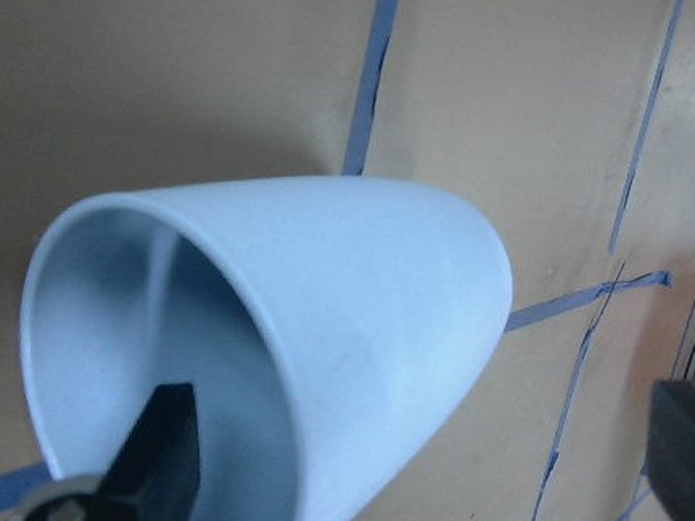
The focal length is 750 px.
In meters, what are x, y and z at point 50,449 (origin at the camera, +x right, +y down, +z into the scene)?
(-0.063, 0.040, 0.164)

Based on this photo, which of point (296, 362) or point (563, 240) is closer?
point (296, 362)

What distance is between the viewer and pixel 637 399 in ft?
1.895

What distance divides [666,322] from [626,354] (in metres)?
0.077

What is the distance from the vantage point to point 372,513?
1.024 ft

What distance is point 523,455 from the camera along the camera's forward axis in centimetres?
42.3

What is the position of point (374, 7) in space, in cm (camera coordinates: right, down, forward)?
(0.8, -7.3, 21.3)

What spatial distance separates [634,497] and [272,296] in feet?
2.105

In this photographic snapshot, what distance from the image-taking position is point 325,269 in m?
0.136

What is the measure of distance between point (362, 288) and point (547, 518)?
0.409 m

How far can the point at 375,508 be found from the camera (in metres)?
0.313

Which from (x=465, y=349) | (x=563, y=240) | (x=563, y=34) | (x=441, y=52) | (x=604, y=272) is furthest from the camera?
(x=604, y=272)

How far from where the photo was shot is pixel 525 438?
417mm

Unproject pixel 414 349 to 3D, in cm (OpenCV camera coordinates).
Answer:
(1.3, 1.8, 15.0)

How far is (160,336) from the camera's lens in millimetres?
182

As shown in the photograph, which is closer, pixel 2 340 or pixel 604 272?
pixel 2 340

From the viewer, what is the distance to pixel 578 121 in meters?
0.339

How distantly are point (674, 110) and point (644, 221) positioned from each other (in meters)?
0.069

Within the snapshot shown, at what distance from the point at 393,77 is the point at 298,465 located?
14.1cm

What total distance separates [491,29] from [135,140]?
14.6 centimetres

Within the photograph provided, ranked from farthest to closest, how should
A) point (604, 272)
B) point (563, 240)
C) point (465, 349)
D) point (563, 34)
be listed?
point (604, 272)
point (563, 240)
point (563, 34)
point (465, 349)

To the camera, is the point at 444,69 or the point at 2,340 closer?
the point at 2,340

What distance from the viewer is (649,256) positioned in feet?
1.593
